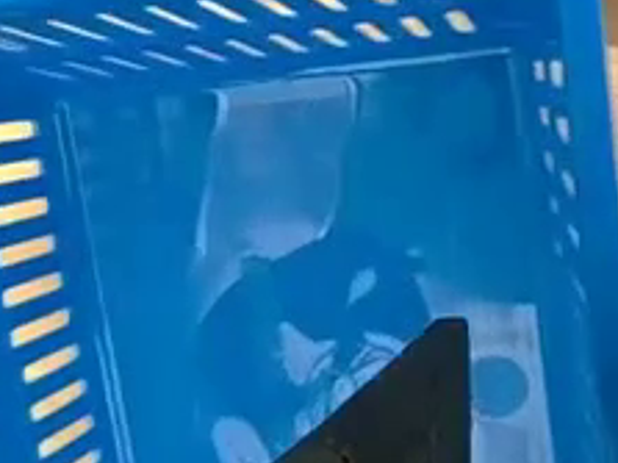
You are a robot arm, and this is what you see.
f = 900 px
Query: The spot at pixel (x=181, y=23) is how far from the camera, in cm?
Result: 12.6 centimeters
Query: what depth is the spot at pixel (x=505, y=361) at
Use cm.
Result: 15.8 centimeters
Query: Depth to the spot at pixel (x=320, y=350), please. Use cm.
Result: 16.8 centimeters
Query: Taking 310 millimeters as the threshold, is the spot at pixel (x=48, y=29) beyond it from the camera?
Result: No
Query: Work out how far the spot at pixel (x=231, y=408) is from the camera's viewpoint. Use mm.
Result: 176 millimeters
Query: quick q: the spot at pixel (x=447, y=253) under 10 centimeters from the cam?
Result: No
